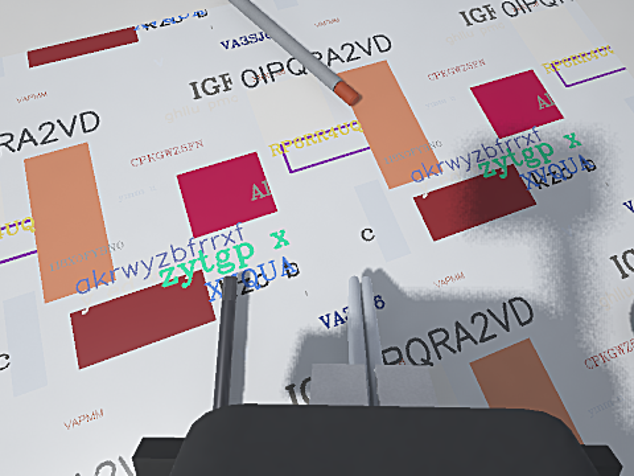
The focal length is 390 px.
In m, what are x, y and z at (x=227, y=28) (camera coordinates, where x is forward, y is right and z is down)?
(0.216, -0.047, -0.113)

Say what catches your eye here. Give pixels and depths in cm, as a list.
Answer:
- screwdriver (225, 343): 15.1 cm
- pen (297, 52): 20.2 cm

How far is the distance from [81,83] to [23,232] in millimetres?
79

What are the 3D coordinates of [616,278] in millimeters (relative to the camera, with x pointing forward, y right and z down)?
(168, 133, 18)

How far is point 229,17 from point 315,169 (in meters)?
0.104

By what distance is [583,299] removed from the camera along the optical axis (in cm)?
16.5

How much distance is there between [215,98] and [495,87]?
0.145 m

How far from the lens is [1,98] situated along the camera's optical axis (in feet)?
0.660

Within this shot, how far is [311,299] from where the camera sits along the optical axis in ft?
0.547

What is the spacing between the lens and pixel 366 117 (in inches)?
7.74

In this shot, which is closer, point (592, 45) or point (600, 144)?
point (600, 144)

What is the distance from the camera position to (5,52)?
0.211 m

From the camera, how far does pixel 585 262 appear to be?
6.71 inches

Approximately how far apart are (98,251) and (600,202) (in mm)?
229

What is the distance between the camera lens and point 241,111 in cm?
19.8

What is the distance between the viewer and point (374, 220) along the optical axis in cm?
17.8
